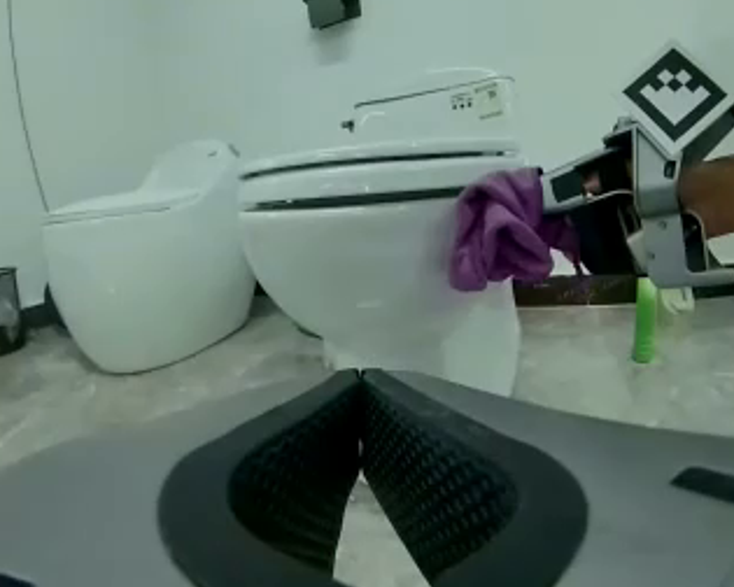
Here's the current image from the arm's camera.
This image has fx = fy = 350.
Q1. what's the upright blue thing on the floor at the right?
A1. It's green, not blue; a slim upright object, maybe a bottle.

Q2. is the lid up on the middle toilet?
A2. No, the lid is down.

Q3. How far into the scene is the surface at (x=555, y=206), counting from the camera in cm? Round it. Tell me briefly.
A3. Roughly 25cm.

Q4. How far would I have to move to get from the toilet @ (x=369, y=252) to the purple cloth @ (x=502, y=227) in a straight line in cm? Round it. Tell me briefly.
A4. About 11cm, straight-line.

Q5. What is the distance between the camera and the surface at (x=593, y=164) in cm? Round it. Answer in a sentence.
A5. It's 22cm away.

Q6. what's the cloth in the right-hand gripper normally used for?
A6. It's normally used for wiping and cleaning surfaces.

